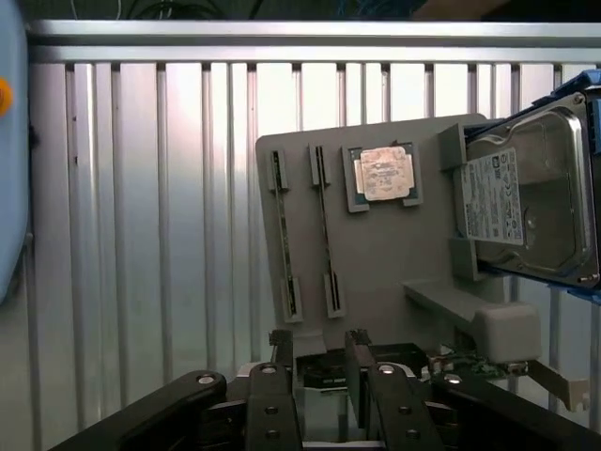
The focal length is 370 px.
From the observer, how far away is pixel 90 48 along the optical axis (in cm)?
32.1

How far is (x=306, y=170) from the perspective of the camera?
32.2 cm

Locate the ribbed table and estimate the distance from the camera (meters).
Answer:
(141, 235), 0.326 meters

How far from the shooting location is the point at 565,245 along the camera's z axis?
0.649 feet

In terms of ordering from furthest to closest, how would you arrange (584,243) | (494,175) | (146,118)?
(146,118), (494,175), (584,243)

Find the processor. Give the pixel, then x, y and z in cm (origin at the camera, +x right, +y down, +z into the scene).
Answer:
[385, 174], at (7.3, -4.7, 31.2)

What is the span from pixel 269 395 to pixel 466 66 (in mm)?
346

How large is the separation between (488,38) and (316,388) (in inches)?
13.26

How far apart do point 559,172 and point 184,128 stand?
0.28 metres

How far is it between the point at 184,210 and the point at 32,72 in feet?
0.59

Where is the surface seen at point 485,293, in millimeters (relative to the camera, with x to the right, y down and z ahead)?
(168, 57, 331)

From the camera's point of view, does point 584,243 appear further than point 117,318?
No

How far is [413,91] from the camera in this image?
1.087 feet

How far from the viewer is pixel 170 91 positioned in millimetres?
325

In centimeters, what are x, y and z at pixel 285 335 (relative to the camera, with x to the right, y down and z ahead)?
(-0.5, 4.0, 14.1)

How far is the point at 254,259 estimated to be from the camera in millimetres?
330

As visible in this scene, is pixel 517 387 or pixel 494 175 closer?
pixel 494 175

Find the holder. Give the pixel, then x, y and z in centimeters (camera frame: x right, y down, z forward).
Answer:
(385,263), at (7.6, 2.9, 32.7)

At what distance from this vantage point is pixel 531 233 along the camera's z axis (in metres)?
0.23

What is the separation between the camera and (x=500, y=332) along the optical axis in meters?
0.19
